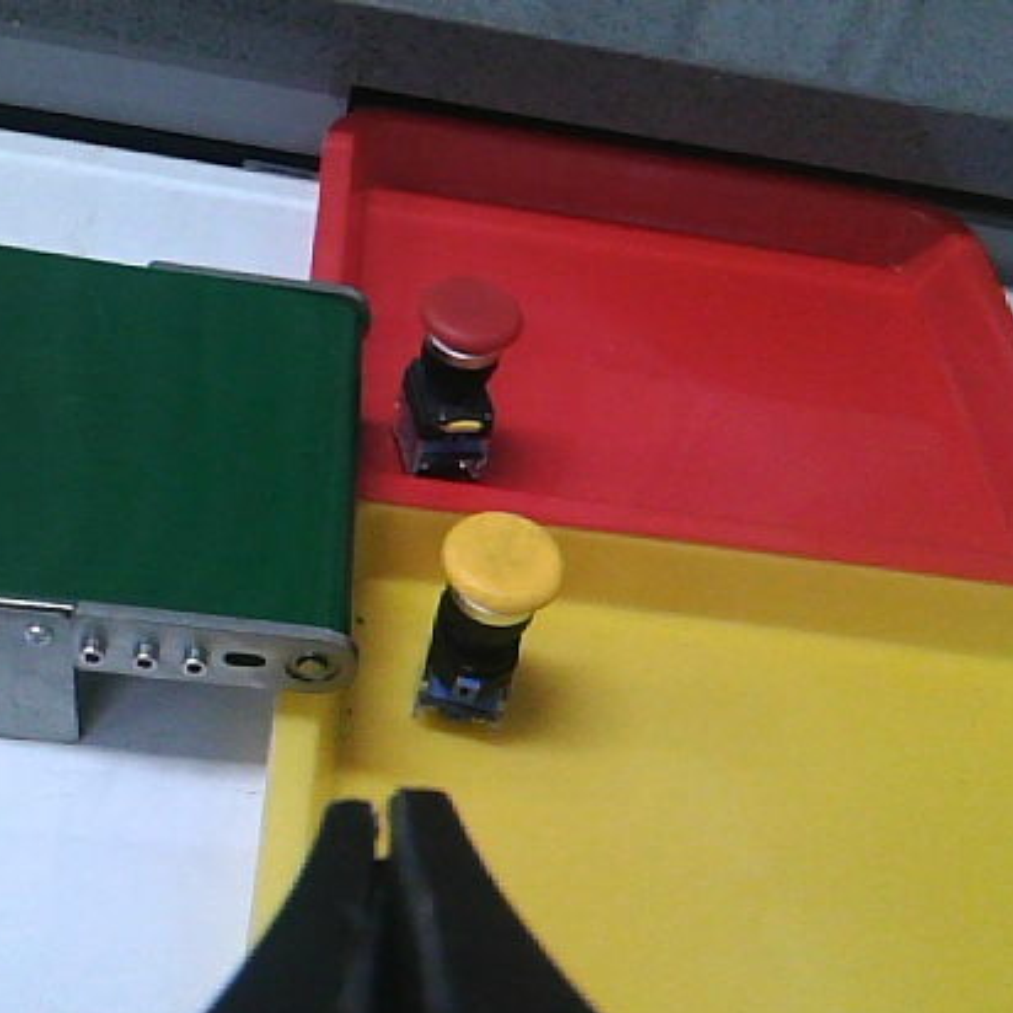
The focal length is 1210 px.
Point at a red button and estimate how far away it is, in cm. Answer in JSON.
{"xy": [473, 318], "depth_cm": 43.0}
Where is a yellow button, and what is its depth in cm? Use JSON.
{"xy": [500, 554], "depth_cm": 36.4}
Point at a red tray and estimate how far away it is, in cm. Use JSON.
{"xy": [756, 362], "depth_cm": 56.2}
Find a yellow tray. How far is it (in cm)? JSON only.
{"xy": [832, 824], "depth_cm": 41.0}
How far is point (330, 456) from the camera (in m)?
0.388
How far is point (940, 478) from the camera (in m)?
0.531
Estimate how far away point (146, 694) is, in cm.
40.4
